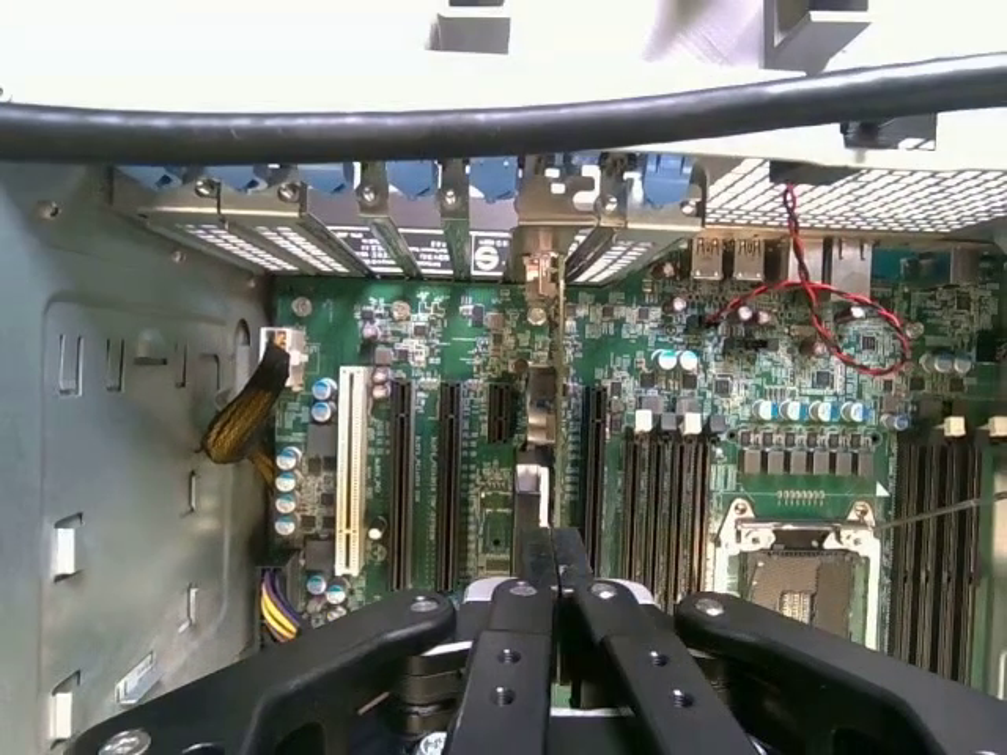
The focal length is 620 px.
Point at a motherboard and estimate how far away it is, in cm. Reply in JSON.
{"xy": [718, 455], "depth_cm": 27.1}
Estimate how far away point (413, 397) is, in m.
0.262
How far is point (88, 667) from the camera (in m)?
0.152
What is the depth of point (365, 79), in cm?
11.1
